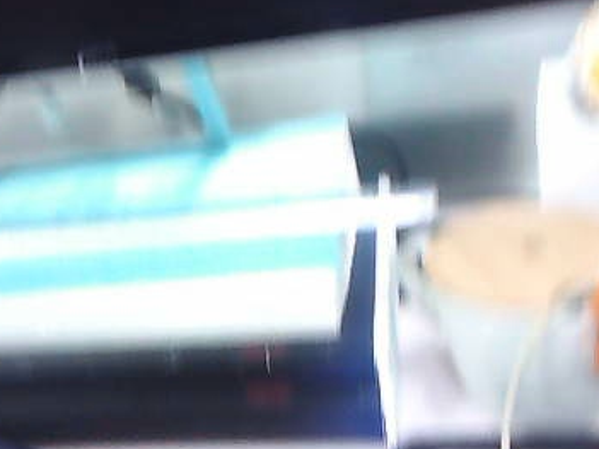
Of point column 203, row 106 and point column 425, row 373, the lower depth value goes to point column 425, row 373.
The distance from the camera to point column 72, row 265 comes out to 41.0 centimeters.
Straight-line distance, point column 72, row 265 to point column 212, row 299: 7.8 centimeters.
Going straight from point column 425, row 373 to point column 127, row 323 covers 16.4 centimeters.
A straight line from point column 311, row 9 to point column 203, row 106 would be 12.1 centimeters long.
